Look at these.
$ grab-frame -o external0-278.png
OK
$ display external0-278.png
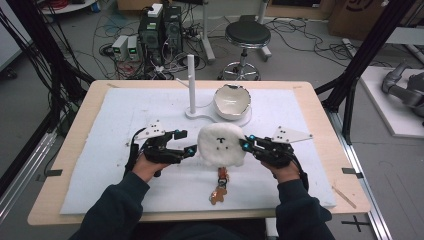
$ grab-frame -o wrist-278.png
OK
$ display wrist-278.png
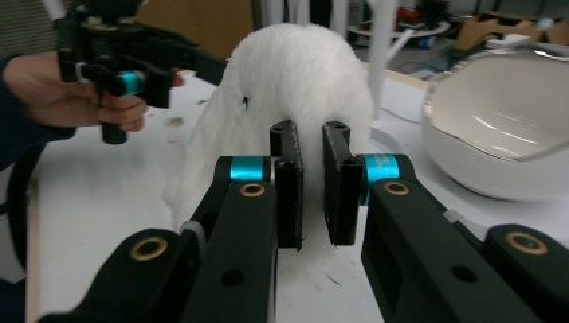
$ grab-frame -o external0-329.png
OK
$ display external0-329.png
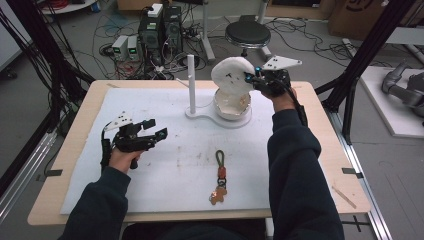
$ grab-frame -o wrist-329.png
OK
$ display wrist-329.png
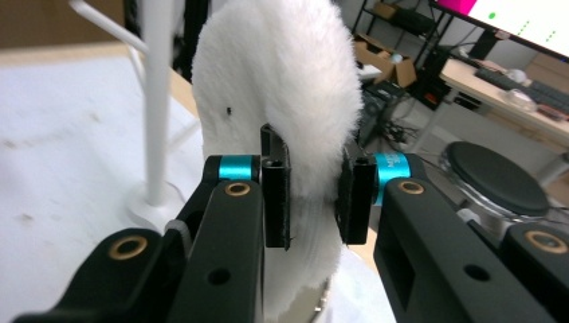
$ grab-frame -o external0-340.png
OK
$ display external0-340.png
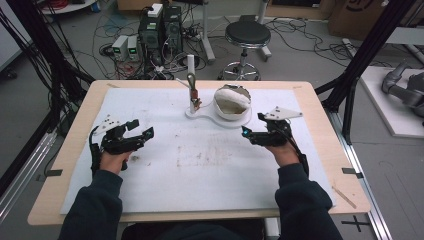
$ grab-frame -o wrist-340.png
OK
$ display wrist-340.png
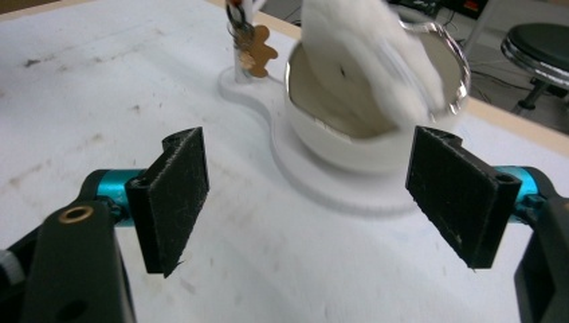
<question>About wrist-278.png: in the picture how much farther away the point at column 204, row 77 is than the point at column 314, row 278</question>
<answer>4.6 centimetres</answer>
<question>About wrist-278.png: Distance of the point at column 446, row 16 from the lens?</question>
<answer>268.2 centimetres</answer>
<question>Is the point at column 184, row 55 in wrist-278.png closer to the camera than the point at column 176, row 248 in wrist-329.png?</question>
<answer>nope</answer>
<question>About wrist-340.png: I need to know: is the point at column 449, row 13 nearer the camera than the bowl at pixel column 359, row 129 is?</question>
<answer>nope</answer>
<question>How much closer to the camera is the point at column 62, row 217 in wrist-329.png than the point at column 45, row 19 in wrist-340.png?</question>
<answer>13.5 centimetres</answer>
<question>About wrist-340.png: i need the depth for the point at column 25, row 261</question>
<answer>6.4 centimetres</answer>
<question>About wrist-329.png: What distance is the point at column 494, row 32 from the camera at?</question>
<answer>132.8 centimetres</answer>
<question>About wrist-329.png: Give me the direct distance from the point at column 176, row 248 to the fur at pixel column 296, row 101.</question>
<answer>5.7 centimetres</answer>
